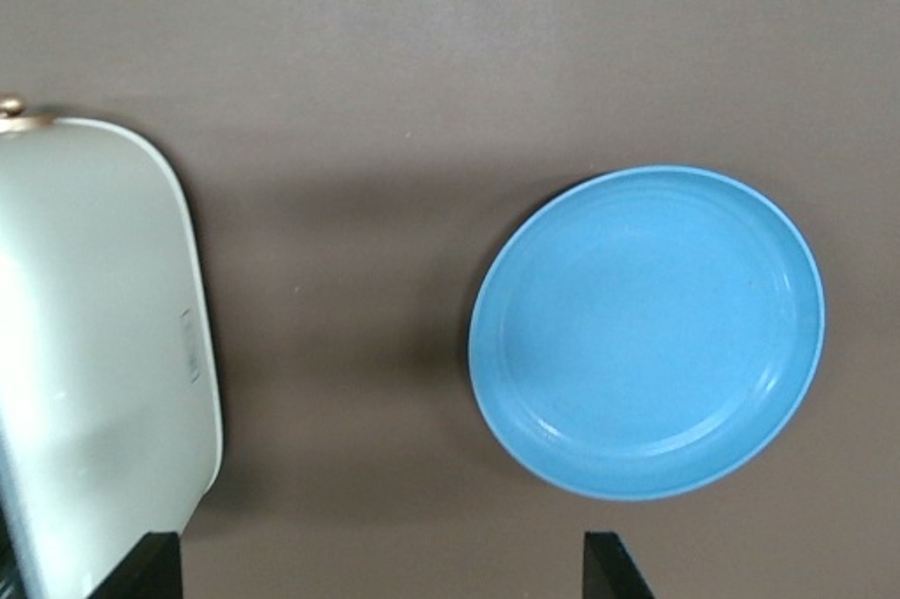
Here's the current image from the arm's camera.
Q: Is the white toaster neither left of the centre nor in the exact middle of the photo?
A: No
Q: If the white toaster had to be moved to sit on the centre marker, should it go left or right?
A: Right
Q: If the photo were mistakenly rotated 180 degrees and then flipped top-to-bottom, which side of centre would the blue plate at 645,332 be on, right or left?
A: Left
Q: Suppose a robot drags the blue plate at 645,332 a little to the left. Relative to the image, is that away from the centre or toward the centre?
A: Toward the centre
